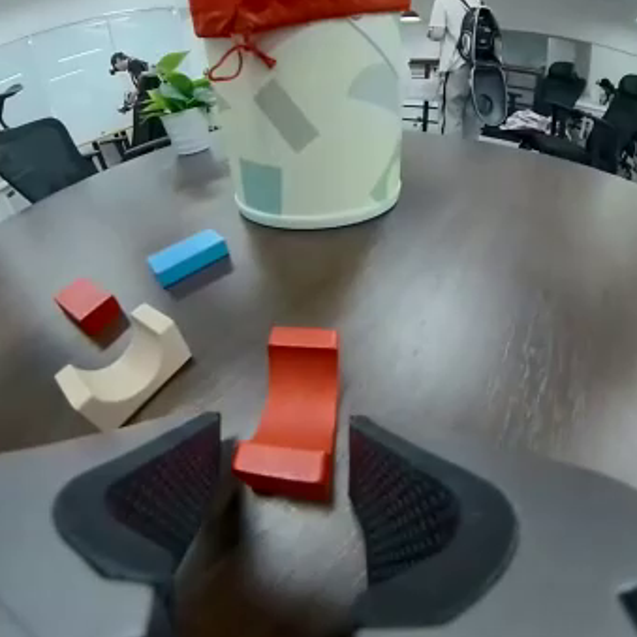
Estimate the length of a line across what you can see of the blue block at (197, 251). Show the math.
True size ~ 5.9 cm
Edges: (154, 273), (223, 239)
Size in the image = sqrt((223 - 154)**2 + (273 - 239)**2) = 77 px
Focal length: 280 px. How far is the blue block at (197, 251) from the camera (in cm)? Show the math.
Depth = focal length * true size / size in the image = 280 * 5.9 / 77 = 21.5 cm
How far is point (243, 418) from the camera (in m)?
0.120
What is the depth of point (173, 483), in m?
0.067
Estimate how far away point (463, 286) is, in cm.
16.7
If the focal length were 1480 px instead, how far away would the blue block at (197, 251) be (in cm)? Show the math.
Depth = focal length * true size / size in the image = 1480 * 5.9 / 77 = 113.4 cm
